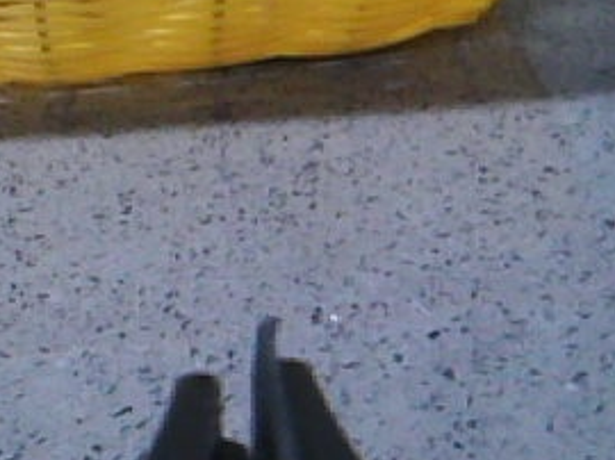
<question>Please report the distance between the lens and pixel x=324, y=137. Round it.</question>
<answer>approx. 29 cm</answer>
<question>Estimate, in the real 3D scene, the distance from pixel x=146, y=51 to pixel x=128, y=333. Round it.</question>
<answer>approx. 10 cm</answer>
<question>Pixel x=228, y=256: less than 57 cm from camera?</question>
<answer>yes</answer>
